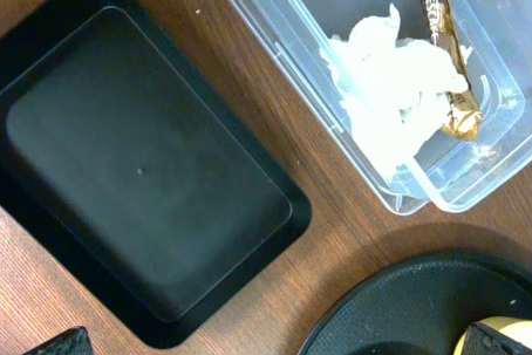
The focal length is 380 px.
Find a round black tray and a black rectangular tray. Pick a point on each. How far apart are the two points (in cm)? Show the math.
Round black tray: at (390, 329), depth ≈ 39.7 cm
Black rectangular tray: at (81, 118), depth ≈ 33.3 cm
Gap across the image ≈ 35.6 cm
Depth gap = 39.7 - 33.3 = 6.4 cm
Distance = √(gap across the image² + depth gap²) = √(35.6² + 6.4²) = 36.2 cm
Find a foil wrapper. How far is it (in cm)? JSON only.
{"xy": [461, 127], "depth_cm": 36.7}
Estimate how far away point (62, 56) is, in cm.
32.7
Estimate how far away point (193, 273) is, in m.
0.361
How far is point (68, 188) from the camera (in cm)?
33.6
